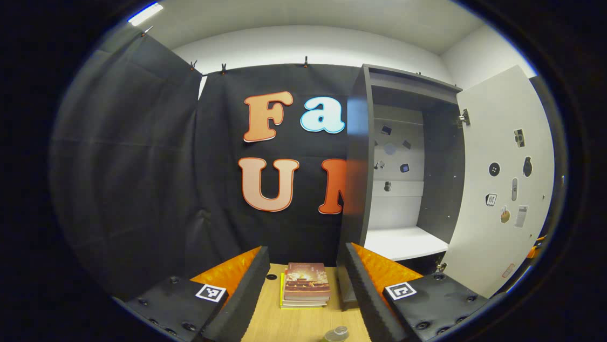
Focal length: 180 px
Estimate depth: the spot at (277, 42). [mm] 1010 mm
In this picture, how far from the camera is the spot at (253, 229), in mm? 893 mm
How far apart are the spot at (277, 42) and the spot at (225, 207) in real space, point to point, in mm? 1437 mm
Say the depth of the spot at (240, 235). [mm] 914 mm
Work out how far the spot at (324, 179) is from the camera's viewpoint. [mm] 845 mm
